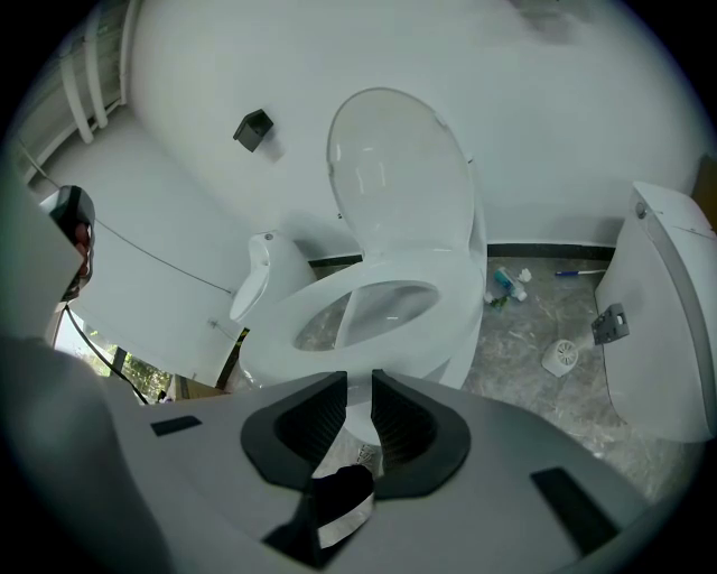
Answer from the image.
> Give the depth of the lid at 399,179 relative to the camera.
34.2 centimeters
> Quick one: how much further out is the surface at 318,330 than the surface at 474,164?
80.7 centimeters
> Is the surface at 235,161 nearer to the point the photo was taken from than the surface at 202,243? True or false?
true
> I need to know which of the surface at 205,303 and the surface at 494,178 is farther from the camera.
the surface at 205,303
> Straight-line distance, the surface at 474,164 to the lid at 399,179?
16.8 centimeters
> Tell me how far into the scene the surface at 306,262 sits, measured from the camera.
118.6 centimeters
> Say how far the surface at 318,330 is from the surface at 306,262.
48.5 centimeters
